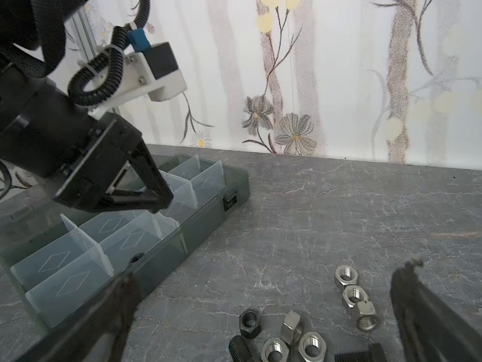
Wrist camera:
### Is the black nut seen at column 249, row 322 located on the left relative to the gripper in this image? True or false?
True

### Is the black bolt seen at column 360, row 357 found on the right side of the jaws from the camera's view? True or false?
True

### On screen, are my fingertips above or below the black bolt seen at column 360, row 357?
Above

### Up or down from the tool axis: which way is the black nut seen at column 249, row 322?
Down

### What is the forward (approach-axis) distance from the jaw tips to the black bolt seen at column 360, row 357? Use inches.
2.1 in

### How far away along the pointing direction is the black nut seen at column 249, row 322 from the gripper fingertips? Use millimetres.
98 mm

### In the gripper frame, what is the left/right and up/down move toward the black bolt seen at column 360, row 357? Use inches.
3.3 in right; 6.2 in down

